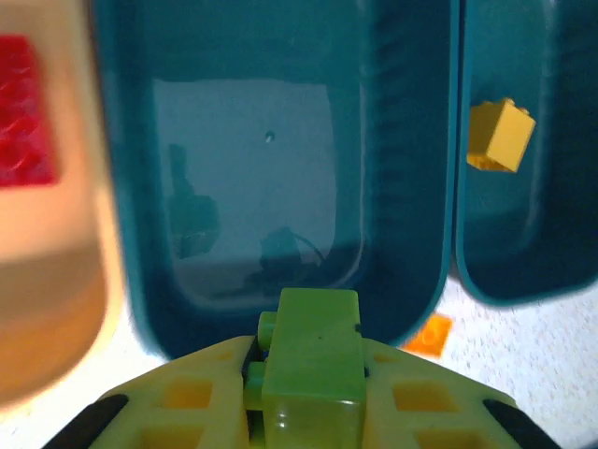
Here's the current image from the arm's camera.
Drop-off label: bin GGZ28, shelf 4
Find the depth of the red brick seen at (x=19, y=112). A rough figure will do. 16 cm.
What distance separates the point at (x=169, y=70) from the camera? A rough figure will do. 19 cm.
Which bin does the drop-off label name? The label names bin GGZ28.
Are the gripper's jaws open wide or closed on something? Closed on a brick
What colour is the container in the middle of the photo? The middle container is dark teal.
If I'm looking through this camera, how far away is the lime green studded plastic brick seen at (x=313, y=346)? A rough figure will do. 7 cm.
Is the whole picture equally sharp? No, parts are blurry
